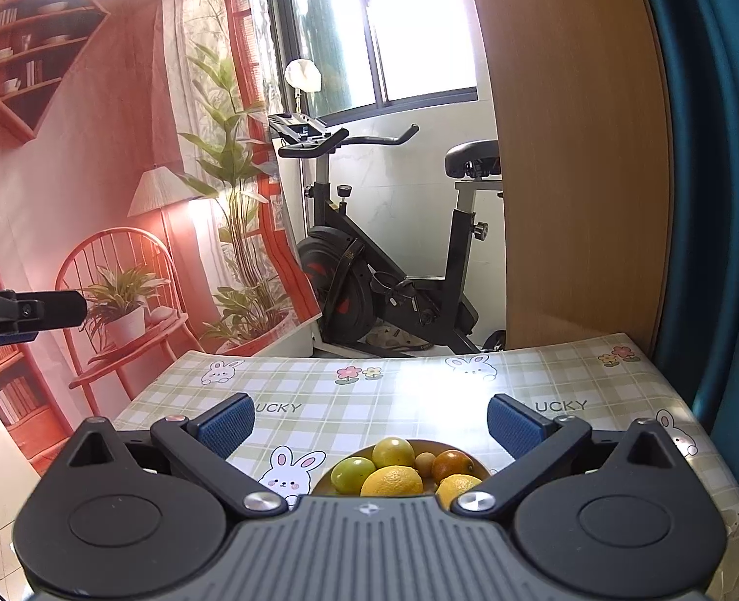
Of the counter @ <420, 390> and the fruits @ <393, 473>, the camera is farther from the counter.
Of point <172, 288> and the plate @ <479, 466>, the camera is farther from point <172, 288>.
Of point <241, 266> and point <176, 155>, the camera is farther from point <241, 266>.
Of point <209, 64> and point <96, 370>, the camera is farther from point <209, 64>.
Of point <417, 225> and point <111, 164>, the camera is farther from point <417, 225>.
